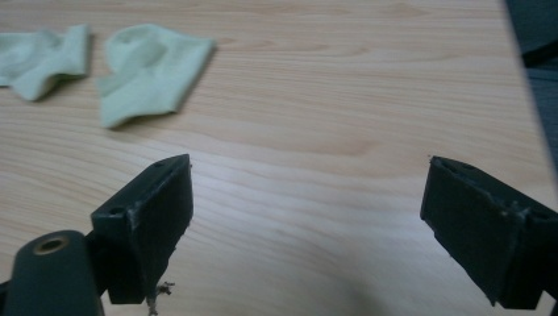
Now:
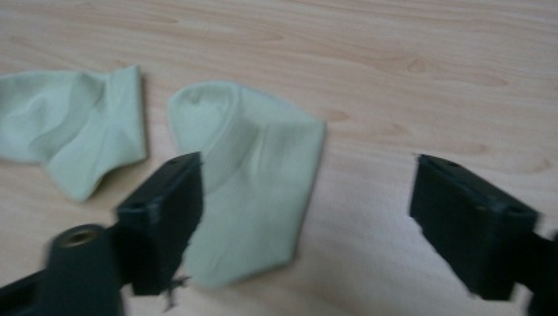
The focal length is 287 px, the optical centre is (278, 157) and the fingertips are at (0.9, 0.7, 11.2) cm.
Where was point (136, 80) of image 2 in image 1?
[85, 34]
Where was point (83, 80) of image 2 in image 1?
[45, 34]
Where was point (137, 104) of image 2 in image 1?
[84, 47]
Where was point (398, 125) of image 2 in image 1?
[268, 41]
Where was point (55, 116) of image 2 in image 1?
[23, 58]
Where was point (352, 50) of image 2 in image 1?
[246, 6]
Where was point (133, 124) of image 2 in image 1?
[78, 55]
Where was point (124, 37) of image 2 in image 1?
[83, 16]
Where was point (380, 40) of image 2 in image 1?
out of view
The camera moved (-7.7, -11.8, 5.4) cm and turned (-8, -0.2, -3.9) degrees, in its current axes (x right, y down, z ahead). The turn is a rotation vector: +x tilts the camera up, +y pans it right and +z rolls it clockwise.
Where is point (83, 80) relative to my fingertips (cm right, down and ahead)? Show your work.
Match in image 1: (45, 34)
Lens distortion: small
With the camera's turn undone = (45, 34) rotated by (8, 0.2, 3.9) degrees = (39, -34)
Shift in y = -34 − 80 = -114 px
Pixels from centre = -34 − 157 = -191 px
Depth = (focal length × move down − pixels from centre × move ahead) ÷ shift = (287 × (-11.8) − (-191) × 5.4) ÷ (-114) = (-3386.6 − (-1031.4)) ÷ (-114) = -2355.2 ÷ (-114) = 20.7 cm
Right of the camera = (x − centre x) × depth ÷ focal length = (83 − 278) × 20.7 ÷ 287 = -14.1 cm
Down from the camera = (y − centre y) × depth ÷ focal length = (80 − 157) × 20.7 ÷ 287 = -5.6 cm
From the fingertips = (right, down, depth) − fingertips = (-14.1, -5.6, 20.7) − (0.9, 0.7, 11.2) = (-15.0, -6.3, 9.5) cm
Is that point where the fingertips would close? no
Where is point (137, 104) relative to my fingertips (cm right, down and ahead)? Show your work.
Match in image 1: (84, 47)
Lens distortion: small
With the camera's turn undone = (84, 47) rotated by (8, 0.2, 3.9) degrees = (82, -16)
Shift in y = -16 − 104 = -120 px
Pixels from centre = -16 − 157 = -173 px
Depth = (focal length × move down − pixels from centre × move ahead) ÷ shift = (287 × (-11.8) − (-173) × 5.4) ÷ (-120) = (-3386.6 − (-934.2)) ÷ (-120) = -2452.4 ÷ (-120) = 20.4 cm
Right of the camera = (x − centre x) × depth ÷ focal length = (137 − 278) × 20.4 ÷ 287 = -10.0 cm
Down from the camera = (y − centre y) × depth ÷ focal length = (104 − 157) × 20.4 ÷ 287 = -3.8 cm
From the fingertips = (right, down, depth) − fingertips = (-10.0, -3.8, 20.4) − (0.9, 0.7, 11.2) = (-10.9, -4.5, 9.2) cm
Is that point where the fingertips would close? no
